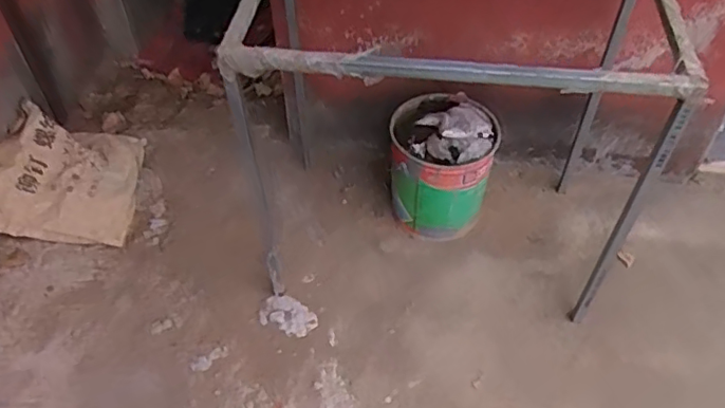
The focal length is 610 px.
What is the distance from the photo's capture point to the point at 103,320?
1708 mm

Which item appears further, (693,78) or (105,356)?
(105,356)

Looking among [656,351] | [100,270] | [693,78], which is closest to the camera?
[693,78]

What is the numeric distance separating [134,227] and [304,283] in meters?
0.612

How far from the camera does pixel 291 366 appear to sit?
1.589 meters

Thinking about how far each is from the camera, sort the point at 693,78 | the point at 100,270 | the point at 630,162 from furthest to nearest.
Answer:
the point at 630,162, the point at 100,270, the point at 693,78

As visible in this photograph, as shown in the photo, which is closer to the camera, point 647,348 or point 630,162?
point 647,348

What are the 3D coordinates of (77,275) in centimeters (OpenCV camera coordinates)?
(-84.6, 21.2, 181.0)

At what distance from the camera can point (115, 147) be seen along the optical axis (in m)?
2.121

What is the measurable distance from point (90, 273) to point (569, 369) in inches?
53.97

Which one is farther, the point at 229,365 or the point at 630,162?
the point at 630,162

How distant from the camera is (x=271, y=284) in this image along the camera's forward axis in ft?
5.566

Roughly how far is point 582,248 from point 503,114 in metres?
0.505

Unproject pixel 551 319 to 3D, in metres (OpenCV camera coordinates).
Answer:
(0.509, 0.312, 1.643)

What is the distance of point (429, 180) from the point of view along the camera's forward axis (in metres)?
1.674

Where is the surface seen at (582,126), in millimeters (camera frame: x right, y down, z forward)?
(671, -237, 1854)

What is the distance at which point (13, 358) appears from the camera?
5.307 ft

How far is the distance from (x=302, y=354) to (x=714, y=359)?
1037 millimetres

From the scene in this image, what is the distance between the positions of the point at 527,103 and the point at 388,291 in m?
0.798

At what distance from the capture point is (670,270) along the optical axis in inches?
66.99

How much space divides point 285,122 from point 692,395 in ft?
4.992

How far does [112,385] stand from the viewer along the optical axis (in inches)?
62.42

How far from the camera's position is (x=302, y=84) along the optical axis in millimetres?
1992
